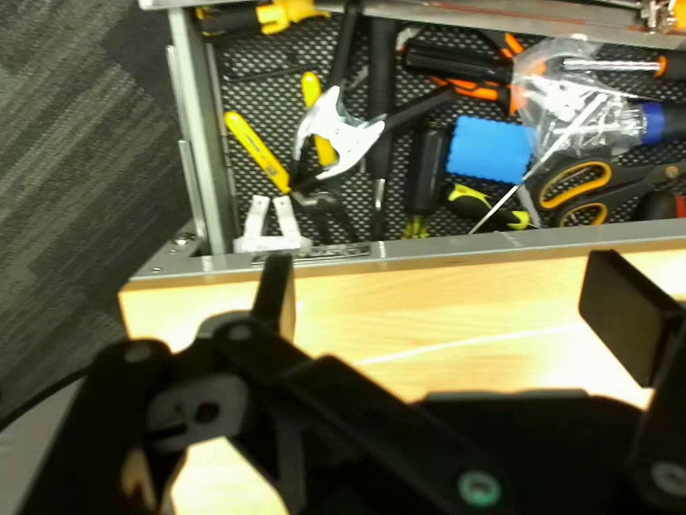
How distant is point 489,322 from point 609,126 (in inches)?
7.64

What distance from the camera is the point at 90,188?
125.0cm

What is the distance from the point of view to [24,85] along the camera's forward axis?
3.828 ft

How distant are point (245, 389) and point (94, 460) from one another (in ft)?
0.104

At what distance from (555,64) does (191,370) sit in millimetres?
398

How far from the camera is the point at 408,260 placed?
0.384 m

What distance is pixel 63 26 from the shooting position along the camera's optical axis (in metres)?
1.115

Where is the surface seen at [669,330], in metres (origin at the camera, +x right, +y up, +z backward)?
(0.079, -0.017, -0.122)

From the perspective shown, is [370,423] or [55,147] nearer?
[370,423]

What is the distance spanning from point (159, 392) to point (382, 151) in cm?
35.8

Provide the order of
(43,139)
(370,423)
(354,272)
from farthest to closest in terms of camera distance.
(43,139)
(354,272)
(370,423)

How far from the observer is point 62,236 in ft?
4.262

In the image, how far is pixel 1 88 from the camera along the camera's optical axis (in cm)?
117.1

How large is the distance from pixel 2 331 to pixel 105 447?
1580mm

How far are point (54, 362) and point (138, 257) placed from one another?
0.410 metres

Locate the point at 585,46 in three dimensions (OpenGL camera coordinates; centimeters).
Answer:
(19.3, 16.8, -40.4)

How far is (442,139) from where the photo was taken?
1.388 ft

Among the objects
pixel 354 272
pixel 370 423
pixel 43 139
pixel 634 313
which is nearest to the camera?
pixel 370 423

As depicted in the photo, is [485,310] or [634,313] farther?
[485,310]

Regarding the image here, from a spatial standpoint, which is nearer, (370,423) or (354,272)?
(370,423)

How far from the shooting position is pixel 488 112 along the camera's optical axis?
436mm

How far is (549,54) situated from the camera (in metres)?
0.401

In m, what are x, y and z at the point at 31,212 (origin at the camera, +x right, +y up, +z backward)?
(-0.740, 0.109, -1.279)
